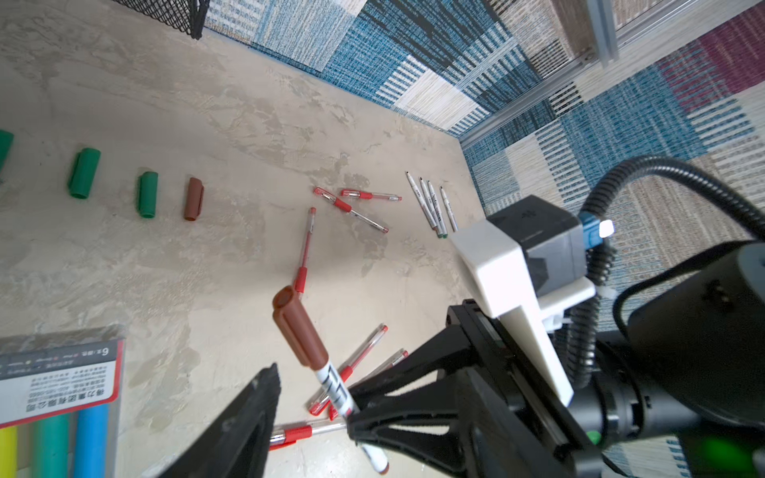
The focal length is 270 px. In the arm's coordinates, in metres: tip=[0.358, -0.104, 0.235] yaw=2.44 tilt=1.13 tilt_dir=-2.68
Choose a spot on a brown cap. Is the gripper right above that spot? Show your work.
Brown cap: at (299, 327)
Where the gripper would land: (215, 389)
Error right in the picture ~ -0.016 m (as if seen from straight overhead; perspective puts the point's pixel right of the landing spot)
Error up in the picture ~ 0.021 m
Picture right, in the arm's axes = (cos(yaw), sin(yaw)) = (cos(2.44), sin(2.44)) = (-0.764, 0.645)
Picture up, in the arm's axes = (-sin(yaw), cos(yaw)) = (-0.645, -0.764)
Move = error right * picture right + error up * picture up = -0.016 * (-0.764, 0.645) + 0.021 * (-0.645, -0.764) = (-0.001, -0.026) m
Target = tip + move = (0.358, -0.104) + (-0.001, -0.026) = (0.357, -0.130) m
Distance to move = sqrt((-0.001)**2 + (-0.026)**2) = 0.026 m
Lined up (within 0.02 m)? 0.026 >= 0.02, so no
